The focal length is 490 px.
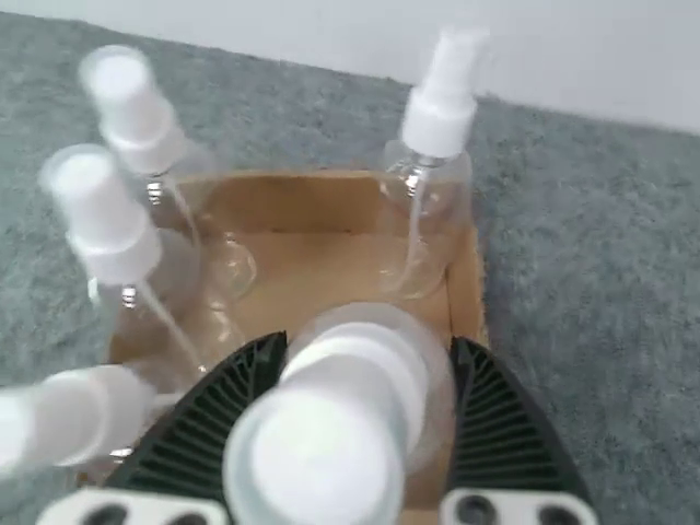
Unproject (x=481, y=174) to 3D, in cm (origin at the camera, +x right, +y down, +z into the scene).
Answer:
(8.6, -6.3, 34.8)

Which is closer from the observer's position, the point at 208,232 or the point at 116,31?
the point at 208,232

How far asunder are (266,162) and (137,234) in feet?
0.649

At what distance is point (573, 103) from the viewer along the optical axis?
35.9 centimetres

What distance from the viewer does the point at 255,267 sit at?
0.985ft

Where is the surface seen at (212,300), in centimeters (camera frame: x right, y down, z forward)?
(-8.7, 2.2, 29.0)

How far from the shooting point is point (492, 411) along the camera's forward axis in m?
0.100

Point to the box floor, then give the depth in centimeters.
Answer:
[318, 264], 30.2 centimeters

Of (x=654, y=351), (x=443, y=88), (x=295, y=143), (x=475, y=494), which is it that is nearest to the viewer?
(x=475, y=494)

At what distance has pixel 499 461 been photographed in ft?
0.287

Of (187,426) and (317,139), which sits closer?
(187,426)

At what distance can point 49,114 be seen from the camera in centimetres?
36.4

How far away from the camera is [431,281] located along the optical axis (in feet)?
0.965

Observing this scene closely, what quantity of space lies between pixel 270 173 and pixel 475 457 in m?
0.208

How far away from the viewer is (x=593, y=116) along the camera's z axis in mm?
363

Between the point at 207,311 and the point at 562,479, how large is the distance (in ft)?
0.783

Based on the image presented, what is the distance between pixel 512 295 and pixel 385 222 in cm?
8.9

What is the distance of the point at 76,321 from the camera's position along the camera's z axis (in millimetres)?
282
